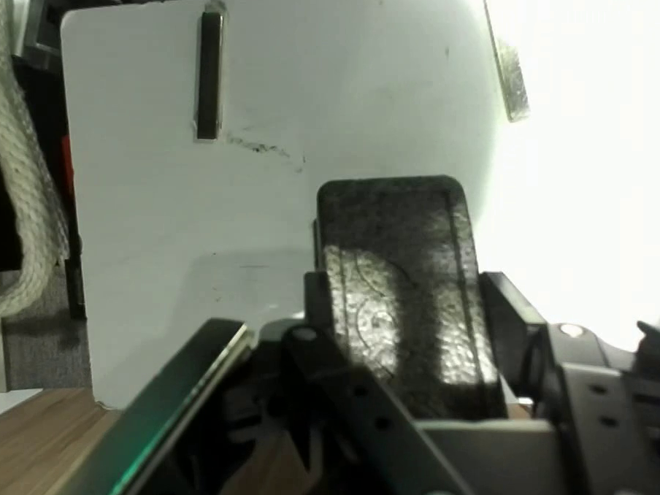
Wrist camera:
The small white tabletop located at (163, 213) or pixel (446, 432), farther from camera?
The small white tabletop located at (163, 213) is farther.
depth from camera for pixel (355, 351)
It's about 5.8in away.
What distance separates pixel (651, 129) from the camera?
9.5in, roughly.
In this image, which is closer: pixel (311, 201) or pixel (464, 449)?
Pixel (464, 449) is closer to the camera.
Tell which is farther away: pixel (562, 456) or pixel (98, 65).
Pixel (98, 65).
